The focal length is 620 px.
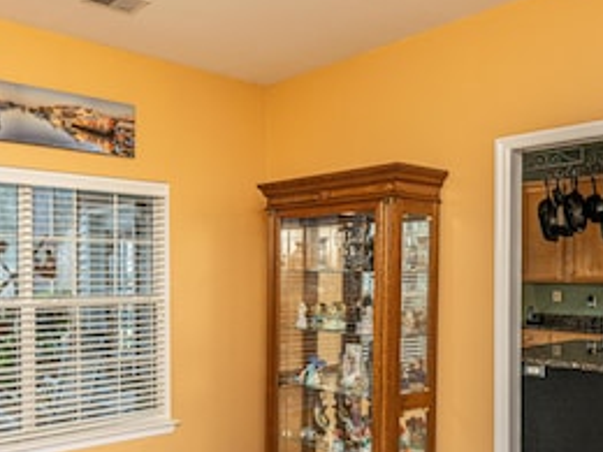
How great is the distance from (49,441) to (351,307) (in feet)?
6.15

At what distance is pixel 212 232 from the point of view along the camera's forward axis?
13.8 feet

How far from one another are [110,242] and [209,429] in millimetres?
1460

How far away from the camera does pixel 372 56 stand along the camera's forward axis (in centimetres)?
408

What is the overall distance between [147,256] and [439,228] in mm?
1699

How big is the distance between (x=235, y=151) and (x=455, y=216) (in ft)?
5.04

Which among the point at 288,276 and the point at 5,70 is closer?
the point at 5,70

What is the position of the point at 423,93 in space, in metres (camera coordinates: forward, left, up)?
(3.85, -0.62, 0.72)

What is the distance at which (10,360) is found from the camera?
3.06 meters

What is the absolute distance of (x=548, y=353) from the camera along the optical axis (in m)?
4.90

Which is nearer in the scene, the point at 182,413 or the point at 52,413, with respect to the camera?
the point at 52,413

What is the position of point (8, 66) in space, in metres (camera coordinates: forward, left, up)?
(3.15, 1.56, 0.86)

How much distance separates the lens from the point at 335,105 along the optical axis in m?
4.25

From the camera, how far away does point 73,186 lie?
133 inches

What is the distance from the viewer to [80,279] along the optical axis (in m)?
3.44

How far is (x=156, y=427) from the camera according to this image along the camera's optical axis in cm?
371

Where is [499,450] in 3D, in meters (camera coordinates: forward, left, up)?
(3.40, -0.95, -1.15)

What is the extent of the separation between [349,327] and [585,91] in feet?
5.22

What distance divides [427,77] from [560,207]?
8.29 feet

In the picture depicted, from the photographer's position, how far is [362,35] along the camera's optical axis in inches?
151
